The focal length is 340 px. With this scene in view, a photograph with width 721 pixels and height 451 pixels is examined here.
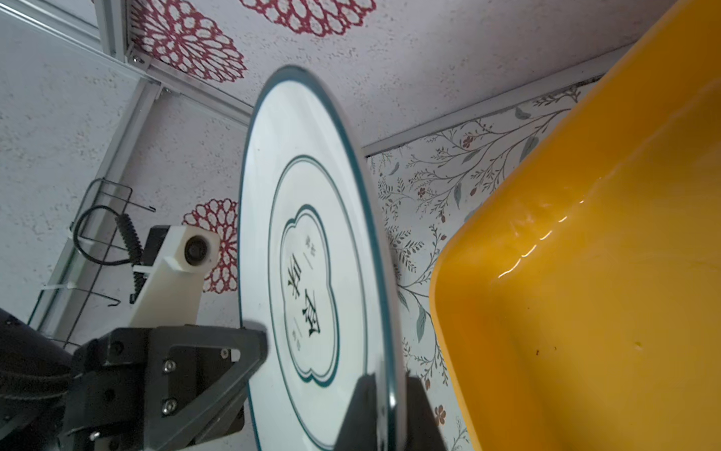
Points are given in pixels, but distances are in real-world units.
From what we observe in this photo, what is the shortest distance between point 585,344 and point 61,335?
676 millimetres

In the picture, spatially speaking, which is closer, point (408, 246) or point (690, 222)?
point (690, 222)

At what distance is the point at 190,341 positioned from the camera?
0.221m

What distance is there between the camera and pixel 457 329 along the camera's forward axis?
0.288 metres

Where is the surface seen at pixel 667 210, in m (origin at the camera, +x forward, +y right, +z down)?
(0.220, 0.218, -0.010)

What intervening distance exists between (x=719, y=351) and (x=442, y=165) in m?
0.322

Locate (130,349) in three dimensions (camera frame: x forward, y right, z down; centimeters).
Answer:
(21.9, -13.4, 6.8)

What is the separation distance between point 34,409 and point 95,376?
3.09 inches

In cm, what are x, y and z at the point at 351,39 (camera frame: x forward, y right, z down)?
(42.1, -0.9, -22.2)

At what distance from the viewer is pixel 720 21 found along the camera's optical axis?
186 millimetres

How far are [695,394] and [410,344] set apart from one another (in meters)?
0.266

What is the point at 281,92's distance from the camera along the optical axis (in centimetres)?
14.1

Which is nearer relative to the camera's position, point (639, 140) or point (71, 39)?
point (639, 140)

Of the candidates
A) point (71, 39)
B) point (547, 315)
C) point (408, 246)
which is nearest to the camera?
point (547, 315)

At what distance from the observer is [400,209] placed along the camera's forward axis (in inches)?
19.99

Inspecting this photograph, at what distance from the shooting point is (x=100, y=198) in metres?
0.570

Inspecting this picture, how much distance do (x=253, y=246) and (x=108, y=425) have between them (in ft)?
0.388

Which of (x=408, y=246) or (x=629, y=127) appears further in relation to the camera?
(x=408, y=246)

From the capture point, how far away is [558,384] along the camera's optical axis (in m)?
0.259

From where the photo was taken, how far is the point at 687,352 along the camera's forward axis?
0.197 m

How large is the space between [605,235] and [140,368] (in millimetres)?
334

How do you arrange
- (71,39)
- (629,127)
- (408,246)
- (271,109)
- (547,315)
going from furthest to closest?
(71,39)
(408,246)
(547,315)
(629,127)
(271,109)

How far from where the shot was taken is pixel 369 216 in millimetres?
79
